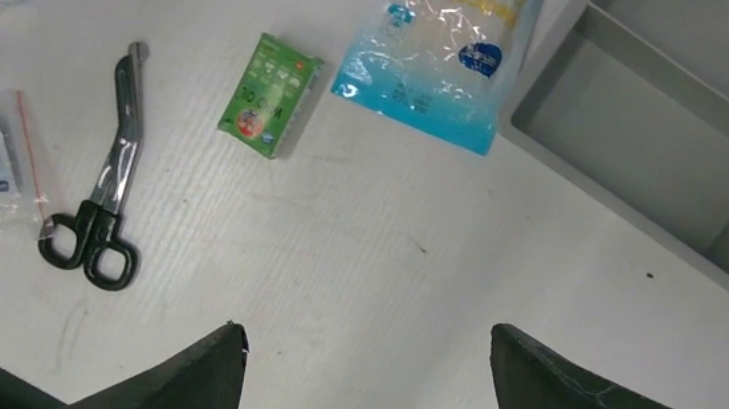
Depth reading at the blue packet (millimeters)? -> 277
Ignore everything else; how wide is the green box (millimeters)? -> 34
Let me know the length of the green box. I need it in millimeters. -> 55
I want to know how far the green box is from the camera. I need it in millimeters. -> 273
